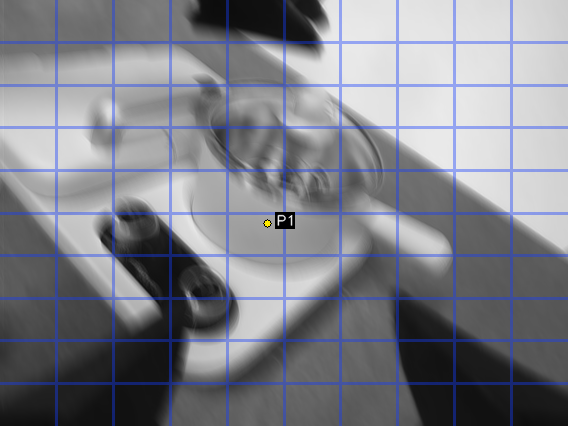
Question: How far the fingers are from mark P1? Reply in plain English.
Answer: About 18.7 centimetres.

